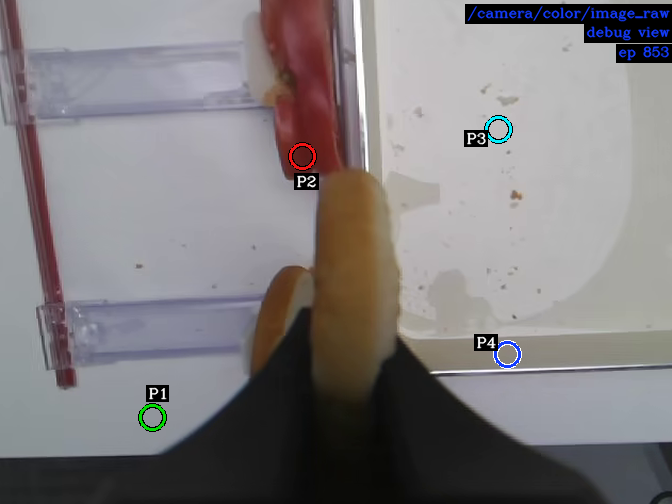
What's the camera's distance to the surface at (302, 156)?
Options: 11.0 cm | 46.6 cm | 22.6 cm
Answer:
22.6 cm
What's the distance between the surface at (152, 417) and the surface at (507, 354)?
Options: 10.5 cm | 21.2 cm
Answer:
21.2 cm
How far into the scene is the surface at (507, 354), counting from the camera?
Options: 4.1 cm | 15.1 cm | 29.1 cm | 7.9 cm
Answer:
29.1 cm
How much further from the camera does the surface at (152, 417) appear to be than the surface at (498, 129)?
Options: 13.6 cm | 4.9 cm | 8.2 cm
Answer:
4.9 cm
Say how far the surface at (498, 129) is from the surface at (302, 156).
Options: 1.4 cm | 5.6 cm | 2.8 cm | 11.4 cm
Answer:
11.4 cm
